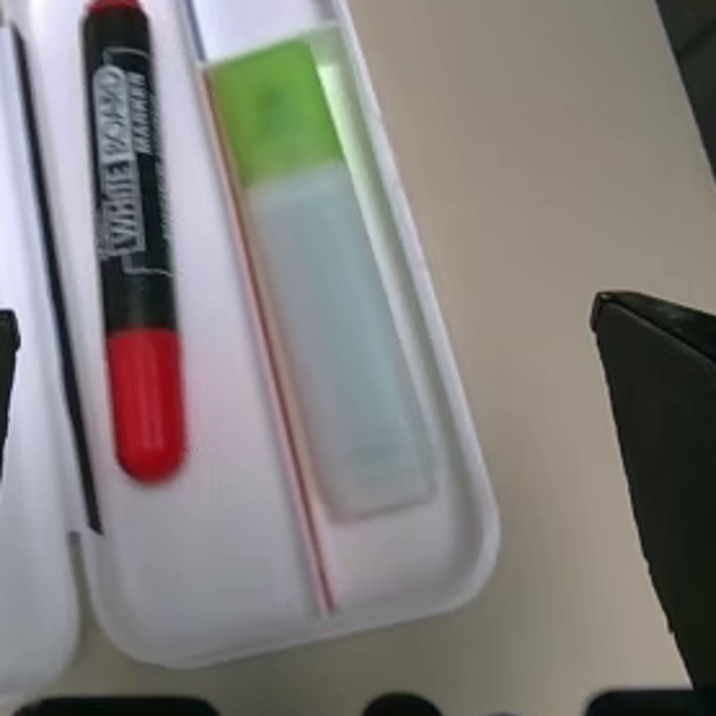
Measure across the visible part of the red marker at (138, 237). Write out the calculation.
Actual size ≈ 1.6 cm
Edge pixels: (99, 241), (166, 235)
Size in the image = √((166 − 99)² + (241 − 235)²) = 67 px
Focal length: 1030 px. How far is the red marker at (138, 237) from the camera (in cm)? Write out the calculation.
Depth = focal length × actual size ÷ size in the image = 1030 × 1.6 ÷ 67 = 24.6 cm
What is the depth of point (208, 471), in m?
0.228
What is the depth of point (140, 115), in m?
0.251
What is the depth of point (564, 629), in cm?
20.3
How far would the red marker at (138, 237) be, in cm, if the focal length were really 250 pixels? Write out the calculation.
Depth = focal length × actual size ÷ size in the image = 250 × 1.6 ÷ 67 = 6.0 cm
